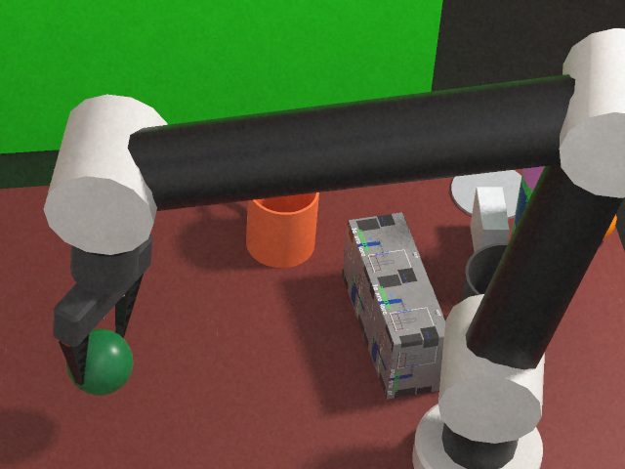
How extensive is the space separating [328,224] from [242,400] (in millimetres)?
276

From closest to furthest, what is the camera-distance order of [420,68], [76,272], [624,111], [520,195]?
[624,111], [76,272], [520,195], [420,68]

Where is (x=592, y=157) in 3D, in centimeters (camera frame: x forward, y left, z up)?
(187.4, -23.6, 6.5)

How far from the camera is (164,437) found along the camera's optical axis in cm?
226.8

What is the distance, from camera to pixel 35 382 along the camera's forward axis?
7.571ft

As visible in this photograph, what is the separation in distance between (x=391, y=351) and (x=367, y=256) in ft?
0.40

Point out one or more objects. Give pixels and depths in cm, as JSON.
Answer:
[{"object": "ball", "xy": [105, 363], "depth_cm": 218.6}, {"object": "box", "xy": [395, 304], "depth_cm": 229.5}]

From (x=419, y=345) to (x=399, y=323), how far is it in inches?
1.20

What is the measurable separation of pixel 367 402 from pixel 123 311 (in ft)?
0.94

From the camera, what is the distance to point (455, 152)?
6.261ft

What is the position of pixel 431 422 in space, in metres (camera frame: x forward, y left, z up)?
(2.257, -0.121, -0.191)

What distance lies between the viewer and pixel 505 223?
242.1 cm

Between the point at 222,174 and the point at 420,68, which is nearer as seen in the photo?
the point at 222,174

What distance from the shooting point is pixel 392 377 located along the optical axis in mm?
2295

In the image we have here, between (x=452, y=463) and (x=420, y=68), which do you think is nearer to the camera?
(x=452, y=463)

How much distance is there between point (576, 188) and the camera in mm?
1927

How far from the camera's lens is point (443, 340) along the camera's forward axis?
2180 mm

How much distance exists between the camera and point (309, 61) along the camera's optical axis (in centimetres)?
373.8
